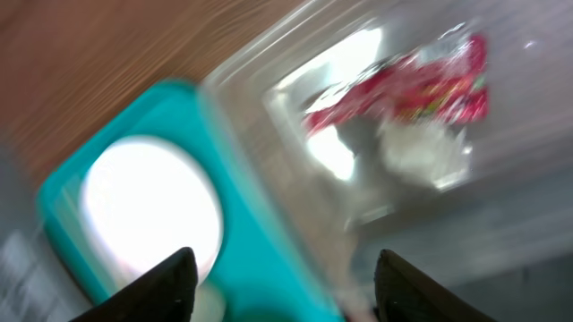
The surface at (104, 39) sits 13.2 inches from the camera.
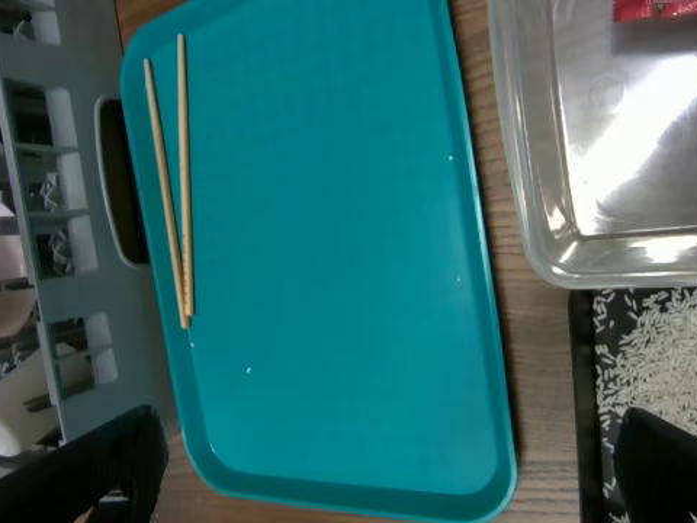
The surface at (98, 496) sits 3.1 inches from the camera.
